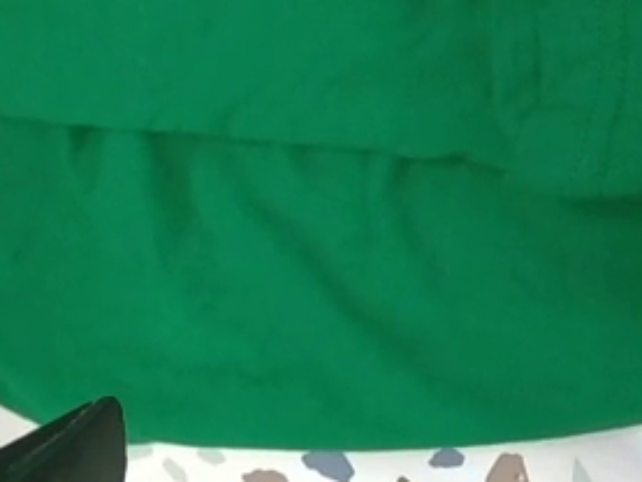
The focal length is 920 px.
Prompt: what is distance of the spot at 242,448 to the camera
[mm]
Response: ~311 mm

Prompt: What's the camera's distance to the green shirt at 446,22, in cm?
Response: ~23.7 cm

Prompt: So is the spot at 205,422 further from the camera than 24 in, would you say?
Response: Nope

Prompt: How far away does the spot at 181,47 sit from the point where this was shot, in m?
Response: ~0.274 m

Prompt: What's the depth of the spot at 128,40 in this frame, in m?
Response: ~0.280 m

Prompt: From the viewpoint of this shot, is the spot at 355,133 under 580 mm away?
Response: Yep

